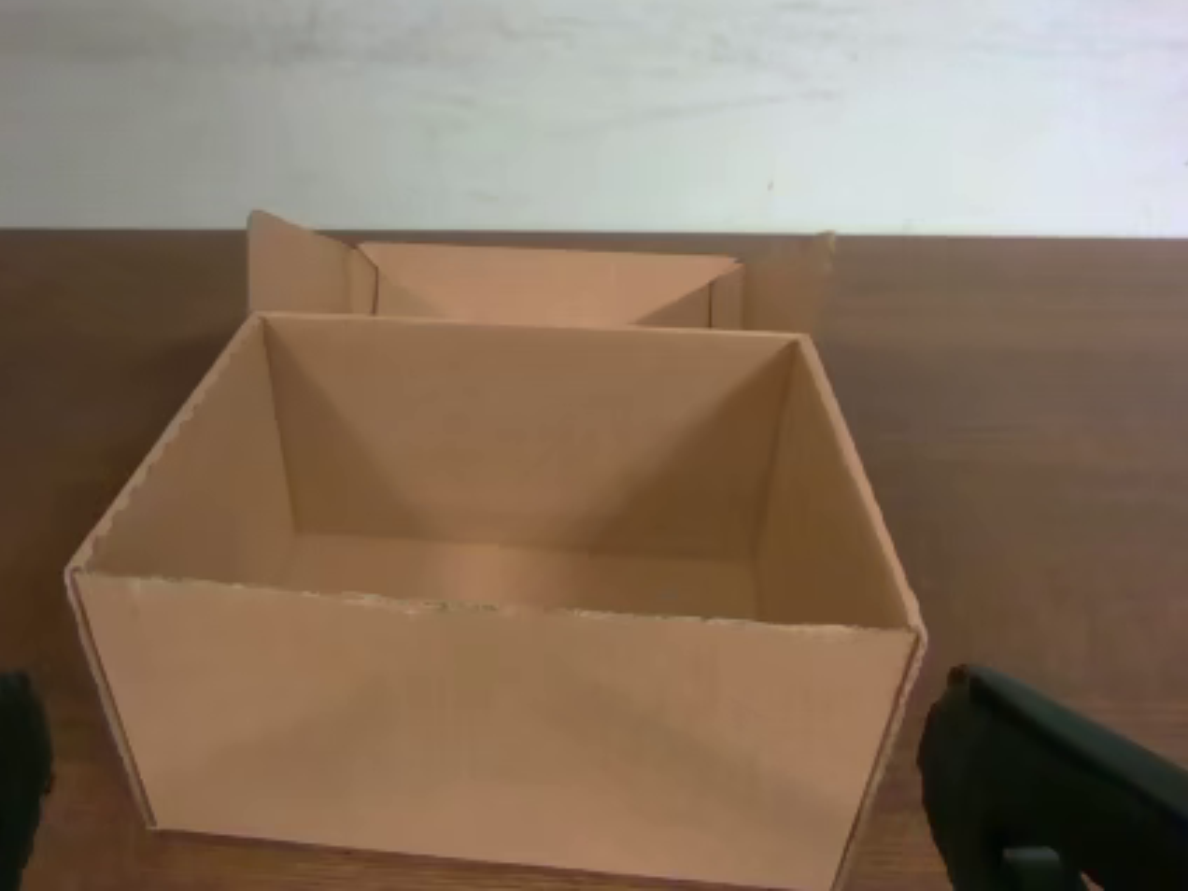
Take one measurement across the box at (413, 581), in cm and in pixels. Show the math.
Actual size ~ 19.1 cm
Opposite edges: (78, 556), (916, 620)
Size in the image = sqrt((916 - 78)**2 + (620 - 556)**2) = 840 px
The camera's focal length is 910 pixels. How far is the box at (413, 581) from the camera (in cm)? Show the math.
Distance from the camera = focal length * actual size / size in the image = 910 * 19.1 / 840 = 20.7 cm
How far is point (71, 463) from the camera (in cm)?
42.1
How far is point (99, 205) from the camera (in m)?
0.643
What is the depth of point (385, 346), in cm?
31.9
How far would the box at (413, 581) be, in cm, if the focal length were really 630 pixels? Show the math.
Distance from the camera = focal length * actual size / size in the image = 630 * 19.1 / 840 = 14.3 cm
